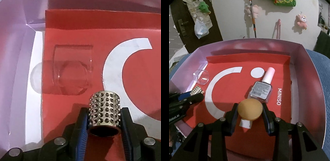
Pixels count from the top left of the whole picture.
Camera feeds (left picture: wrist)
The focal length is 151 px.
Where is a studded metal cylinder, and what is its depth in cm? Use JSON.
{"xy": [105, 113], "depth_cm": 10.4}
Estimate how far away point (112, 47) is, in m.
0.18
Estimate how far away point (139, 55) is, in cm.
18.3
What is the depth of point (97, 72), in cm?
15.7
